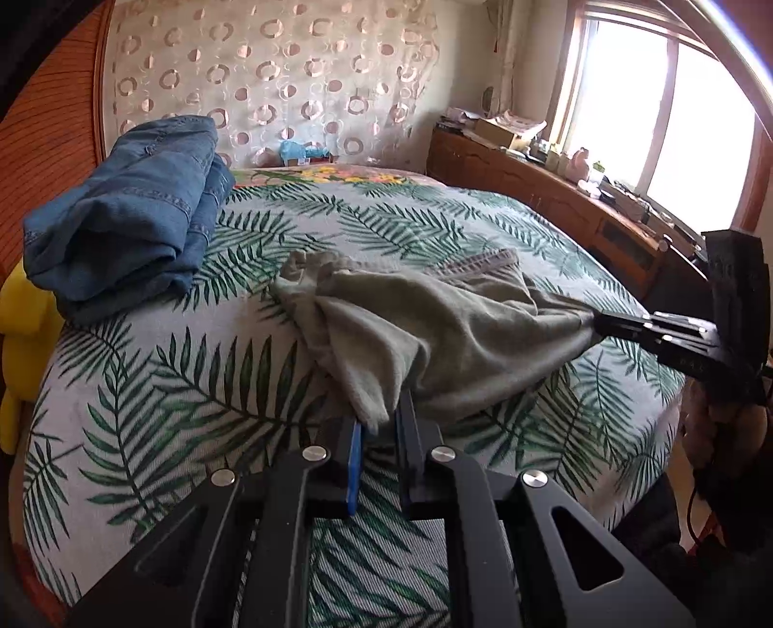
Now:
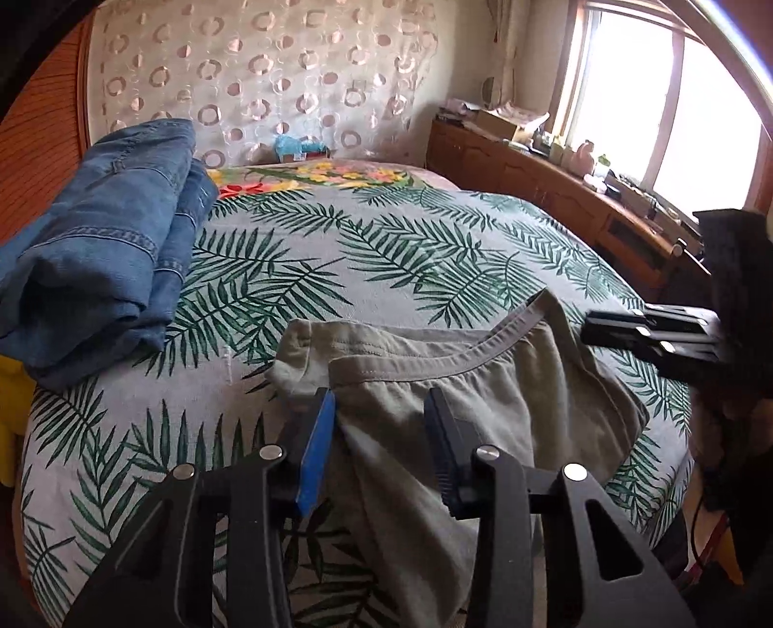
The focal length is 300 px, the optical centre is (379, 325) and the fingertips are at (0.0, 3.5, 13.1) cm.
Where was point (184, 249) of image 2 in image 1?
[209, 220]
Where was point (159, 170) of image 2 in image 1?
[191, 154]
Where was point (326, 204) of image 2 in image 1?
[329, 194]
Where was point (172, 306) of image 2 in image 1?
[199, 260]
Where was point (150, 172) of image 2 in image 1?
[183, 154]
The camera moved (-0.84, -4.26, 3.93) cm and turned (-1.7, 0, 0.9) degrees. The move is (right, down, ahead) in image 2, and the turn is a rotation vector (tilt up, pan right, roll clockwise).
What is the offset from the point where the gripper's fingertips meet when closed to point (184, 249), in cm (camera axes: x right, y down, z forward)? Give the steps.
Same point in image 1: (209, 220)
Lens distortion: too large to triangulate
Estimated depth ≈ 18.4 cm
Right of the camera ≈ -14.5 cm
Down from the camera ≈ -5.6 cm
From the fingertips = (right, down, depth) − fingertips = (-14.5, -5.6, 18.4) − (0.0, 3.5, 13.1) = (-14.5, -9.1, 5.3) cm
Between the fingers? no
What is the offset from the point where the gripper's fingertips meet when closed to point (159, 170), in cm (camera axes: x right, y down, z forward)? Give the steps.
Same point in image 1: (191, 154)
Lens distortion: too large to triangulate
Estimated depth ≈ 15.8 cm
Right of the camera ≈ -16.7 cm
Down from the camera ≈ -11.7 cm
From the fingertips = (right, down, depth) − fingertips = (-16.7, -11.7, 15.8) − (0.0, 3.5, 13.1) = (-16.7, -15.2, 2.7) cm
Between the fingers? no
